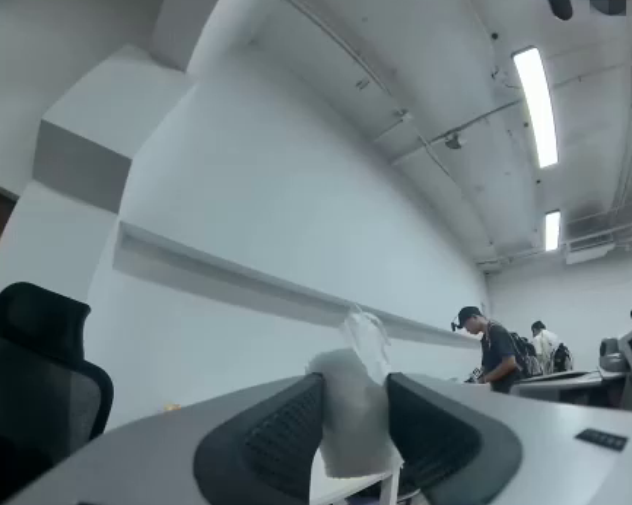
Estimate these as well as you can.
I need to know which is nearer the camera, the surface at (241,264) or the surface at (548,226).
the surface at (241,264)

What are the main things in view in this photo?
gripper, crumpled white item, tables, chair, people, ceiling lights

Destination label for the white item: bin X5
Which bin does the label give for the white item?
bin X5

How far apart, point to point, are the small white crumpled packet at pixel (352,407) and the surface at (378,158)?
2.22 m

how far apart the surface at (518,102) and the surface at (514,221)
2.09 m

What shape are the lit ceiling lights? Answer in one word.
rectangular

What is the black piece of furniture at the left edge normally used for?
sitting on

